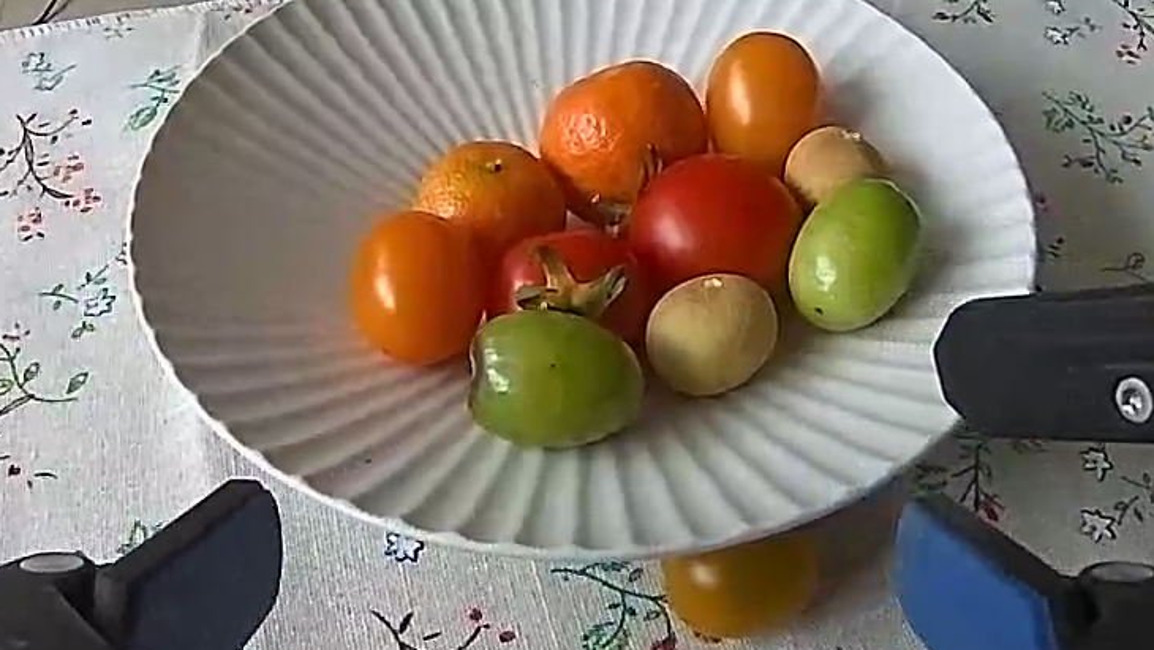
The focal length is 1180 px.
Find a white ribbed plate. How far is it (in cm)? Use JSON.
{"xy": [312, 127], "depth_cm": 28.4}
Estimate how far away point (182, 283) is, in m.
0.233
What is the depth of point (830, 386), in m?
0.229
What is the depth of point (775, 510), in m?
0.194
